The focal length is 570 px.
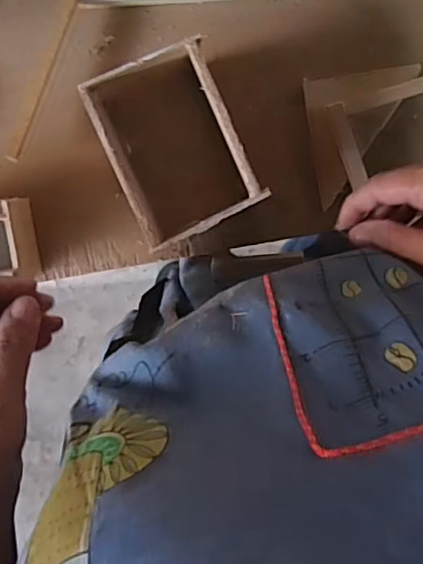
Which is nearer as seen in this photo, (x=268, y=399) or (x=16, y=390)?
(x=268, y=399)

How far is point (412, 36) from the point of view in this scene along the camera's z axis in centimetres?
41.7

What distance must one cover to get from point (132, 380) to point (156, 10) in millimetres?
269

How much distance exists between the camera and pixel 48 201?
1.390 ft

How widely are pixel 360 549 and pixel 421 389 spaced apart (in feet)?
0.242

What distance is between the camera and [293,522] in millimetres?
207

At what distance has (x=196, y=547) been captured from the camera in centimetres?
21.2

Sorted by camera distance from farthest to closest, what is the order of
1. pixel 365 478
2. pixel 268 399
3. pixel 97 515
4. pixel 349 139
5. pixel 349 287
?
pixel 349 139 > pixel 349 287 > pixel 268 399 > pixel 97 515 > pixel 365 478

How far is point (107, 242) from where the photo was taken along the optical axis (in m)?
0.431

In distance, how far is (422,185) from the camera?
30.6 cm

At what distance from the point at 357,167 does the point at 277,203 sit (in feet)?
0.223

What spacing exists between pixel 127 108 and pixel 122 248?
10.4cm

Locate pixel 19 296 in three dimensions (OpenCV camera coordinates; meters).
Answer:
(-0.107, 0.006, 0.334)

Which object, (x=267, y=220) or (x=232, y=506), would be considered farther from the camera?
(x=267, y=220)

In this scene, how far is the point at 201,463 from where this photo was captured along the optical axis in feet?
0.811

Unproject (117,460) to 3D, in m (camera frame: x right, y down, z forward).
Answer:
(-0.039, 0.074, 0.260)

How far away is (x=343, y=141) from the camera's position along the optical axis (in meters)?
0.410

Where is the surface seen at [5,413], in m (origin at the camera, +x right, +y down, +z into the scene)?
(-0.104, 0.064, 0.315)

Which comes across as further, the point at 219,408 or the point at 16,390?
the point at 16,390

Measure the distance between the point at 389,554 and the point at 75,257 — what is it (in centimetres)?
30.6

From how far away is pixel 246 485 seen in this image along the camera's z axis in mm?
227

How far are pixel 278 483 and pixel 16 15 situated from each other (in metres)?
0.365

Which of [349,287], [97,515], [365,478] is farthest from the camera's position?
[349,287]
